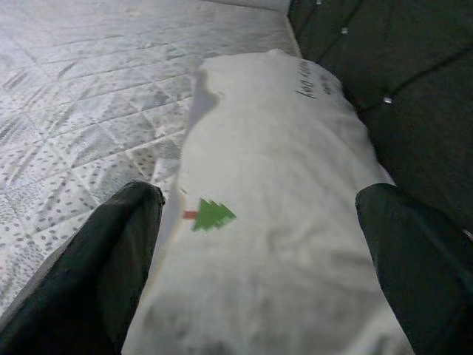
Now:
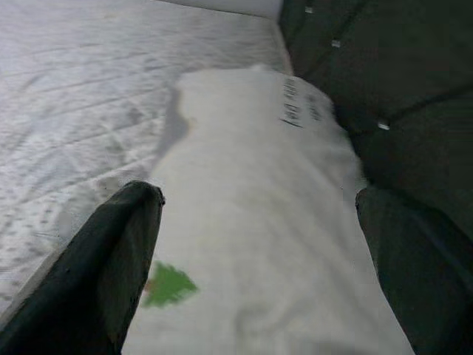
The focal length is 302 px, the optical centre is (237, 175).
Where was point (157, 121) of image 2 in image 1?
[181, 103]
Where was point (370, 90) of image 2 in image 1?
[375, 69]
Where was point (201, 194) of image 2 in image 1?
[233, 149]
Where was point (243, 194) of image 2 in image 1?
[269, 148]
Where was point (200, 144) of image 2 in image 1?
[229, 112]
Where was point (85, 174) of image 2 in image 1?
[122, 146]
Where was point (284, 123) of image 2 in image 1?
[300, 94]
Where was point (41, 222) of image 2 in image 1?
[90, 182]
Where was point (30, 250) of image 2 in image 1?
[84, 204]
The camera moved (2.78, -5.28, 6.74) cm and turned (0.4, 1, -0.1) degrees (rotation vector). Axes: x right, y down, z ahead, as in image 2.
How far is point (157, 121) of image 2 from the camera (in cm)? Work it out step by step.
In image 1: (181, 103)
Lens distortion: small
Without the rotation = (181, 103) rotated by (-0.4, -1, 0.1) degrees = (176, 105)
Shift in x = 176 - 157 = 19 px
Pixels from centre = 176 - 237 = -61 px
Depth = (focal length · move right - pixels from centre · move ahead) / shift = (302 · 2.78 - (-61) · 6.74) / 19 = (839.56 - (-411.14)) / 19 = 1250.7 / 19 = 65.8 cm
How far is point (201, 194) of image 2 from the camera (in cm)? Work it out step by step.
In image 1: (233, 149)
Lens distortion: small
Without the rotation = (233, 149) rotated by (-0.4, -1, 0.1) degrees = (228, 151)
Shift in y = 151 - 194 = -43 px
Pixels from centre = 151 - 175 = -24 px
Depth = (focal length · move down - pixels from centre · move ahead) / shift = (302 · (-5.28) - (-24) · 6.74) / (-43) = (-1594.56 - (-161.76)) / (-43) = -1432.8 / (-43) = 33.3 cm
